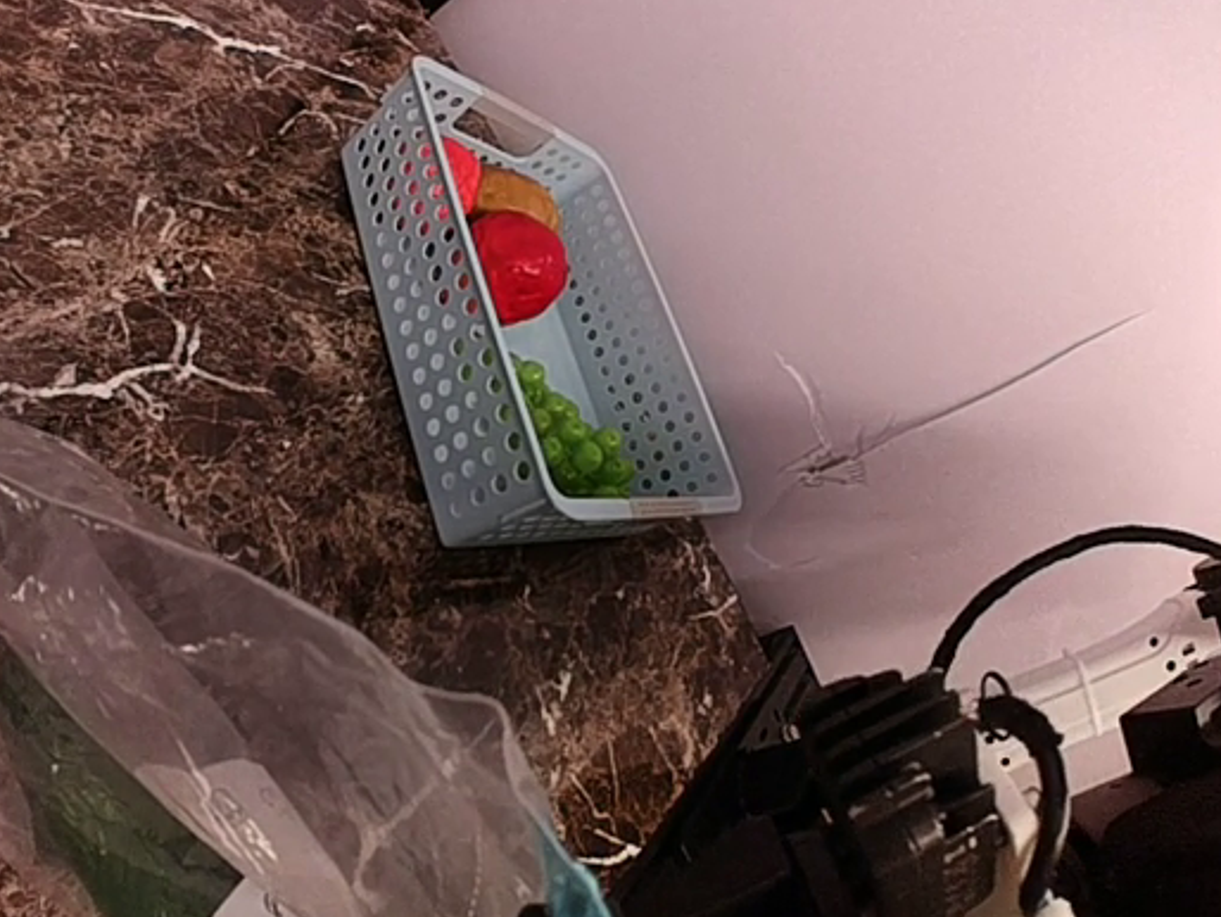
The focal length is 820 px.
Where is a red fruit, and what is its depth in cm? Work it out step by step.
Position in the image: (521, 260)
Edges: (508, 213), (541, 312)
Apparent size = √((541 − 508)² + (312 − 213)²) = 104 px
Real size ≈ 6.4 cm
Distance = focal length × real size ÷ apparent size = 820 × 6.4 ÷ 104 = 50.5 cm
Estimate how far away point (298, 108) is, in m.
0.461
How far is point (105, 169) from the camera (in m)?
0.330
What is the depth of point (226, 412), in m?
0.342
